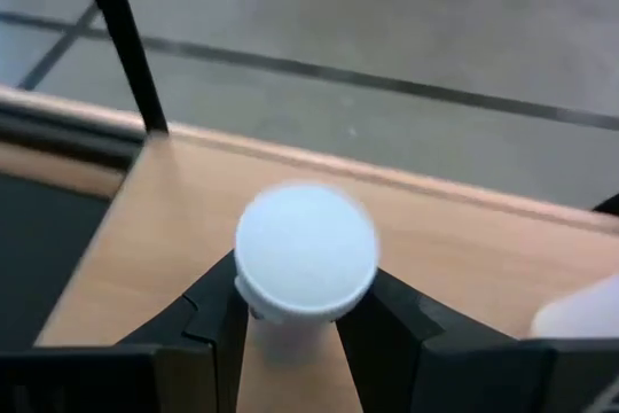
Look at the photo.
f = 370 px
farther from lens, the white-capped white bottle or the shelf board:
shelf board
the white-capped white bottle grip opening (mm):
28
